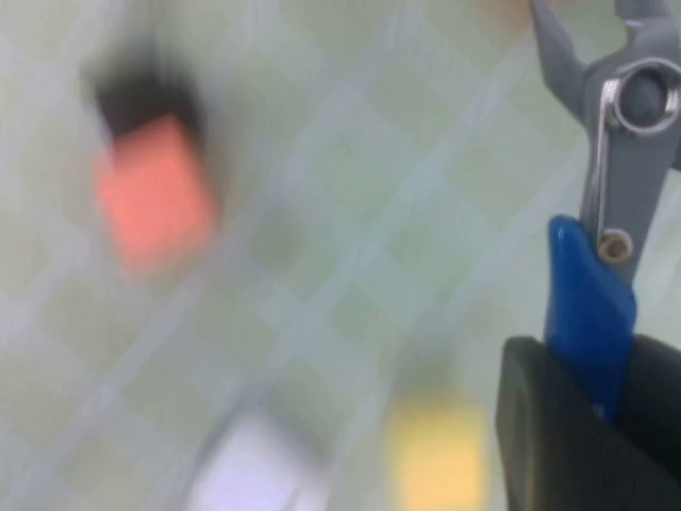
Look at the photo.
Please give distance of the blue-handled pliers at (601, 257) from the surface at (263, 290). 194mm.
depth of the surface at (76, 96) relative to the blue-handled pliers at (601, 257), how much more 169mm.
what is distance of the surface at (330, 248) to the camera 289mm.
Work out how far the surface at (528, 75) is from the surface at (330, 248). 121mm.
In this photo, does the surface at (528, 75) lie less than 200mm from the point the shot was taken from? Return a boolean. False
Guess how far the surface at (559, 149) is from the lens. 299mm.
What is the depth value of the surface at (263, 290)? 287mm.
